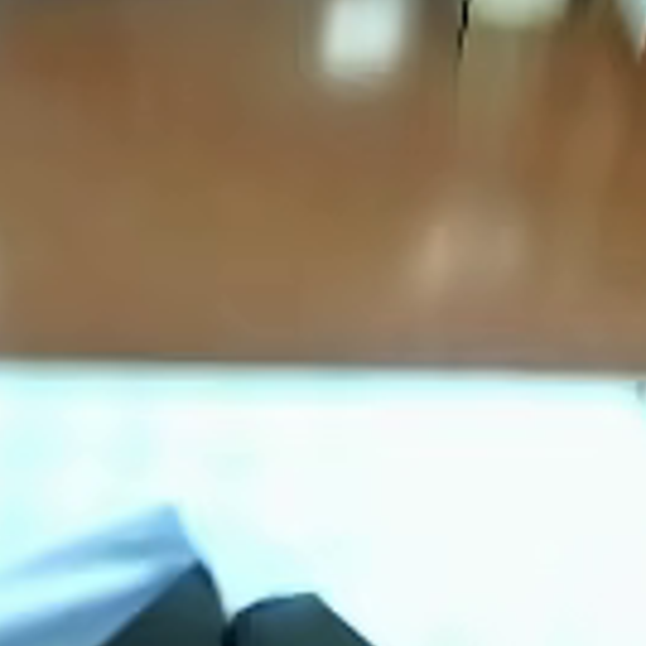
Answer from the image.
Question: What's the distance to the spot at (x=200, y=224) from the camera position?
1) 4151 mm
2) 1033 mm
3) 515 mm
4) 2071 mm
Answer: 2

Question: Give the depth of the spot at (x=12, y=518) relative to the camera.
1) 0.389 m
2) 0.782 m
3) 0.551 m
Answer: 2

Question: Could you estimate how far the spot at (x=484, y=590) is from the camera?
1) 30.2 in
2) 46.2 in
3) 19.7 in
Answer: 1

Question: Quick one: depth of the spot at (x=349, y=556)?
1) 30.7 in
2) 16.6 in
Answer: 1

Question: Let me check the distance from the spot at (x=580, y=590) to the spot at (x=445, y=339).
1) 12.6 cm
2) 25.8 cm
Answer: 2

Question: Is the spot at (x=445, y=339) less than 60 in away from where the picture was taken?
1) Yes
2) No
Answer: 1

